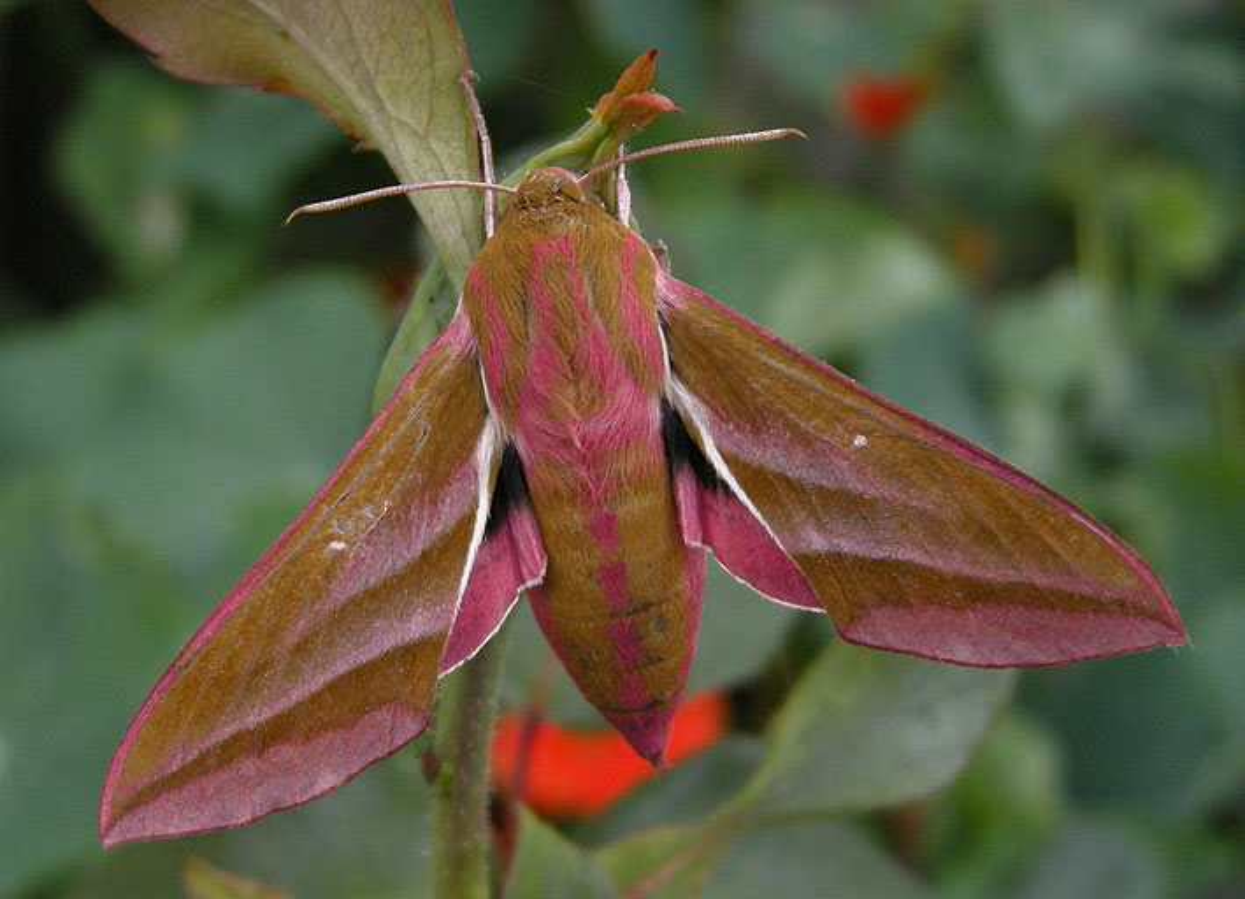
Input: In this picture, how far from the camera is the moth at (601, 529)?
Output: 0.103 m
